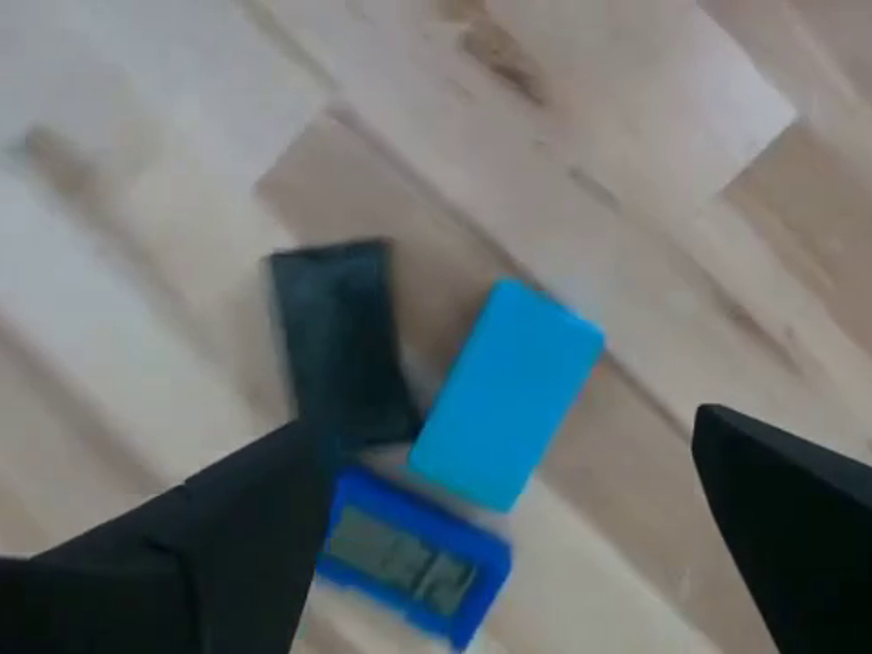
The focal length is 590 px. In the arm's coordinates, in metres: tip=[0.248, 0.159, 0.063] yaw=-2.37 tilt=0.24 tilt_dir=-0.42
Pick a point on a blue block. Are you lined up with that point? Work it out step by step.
Blue block: at (524, 364)
Spot straight below the gripper: (530, 363)
Error right in the picture ≈ -0.001 m
Error up in the picture ≈ 0.000 m
Picture right, in the arm's axes = (cos(yaw), sin(yaw)) = (cos(-2.37), sin(-2.37)) = (-0.717, -0.697)
Picture up, in the arm's axes = (-sin(yaw), cos(yaw)) = (0.697, -0.717)
Move = error right × picture right + error up × picture up = -0.001 × (-0.717, -0.697) + 0.000 × (0.697, -0.717) = (0.001, 0.001) m
New position = tip + move = (0.248, 0.159) + (0.001, 0.001) = (0.249, 0.160) m
Length of the move = √(0.001² + 0.001²) = 0.001 m
Lined up (within 0.02 m)? 0.001 < 0.02, so yes
